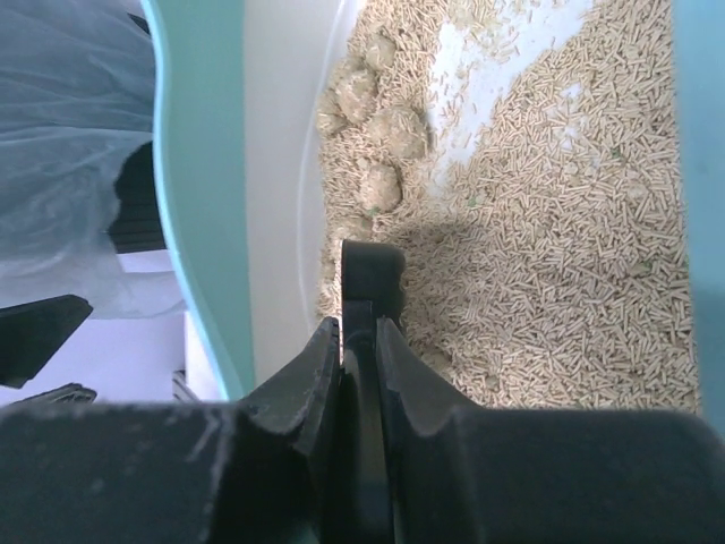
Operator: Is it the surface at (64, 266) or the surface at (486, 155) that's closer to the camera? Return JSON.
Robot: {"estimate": "surface at (486, 155)"}
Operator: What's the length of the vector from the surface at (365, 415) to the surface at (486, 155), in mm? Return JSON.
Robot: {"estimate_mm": 200}
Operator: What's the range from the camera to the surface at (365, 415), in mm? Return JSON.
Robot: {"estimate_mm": 101}
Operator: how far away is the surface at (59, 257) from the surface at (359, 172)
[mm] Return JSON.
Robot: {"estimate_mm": 219}
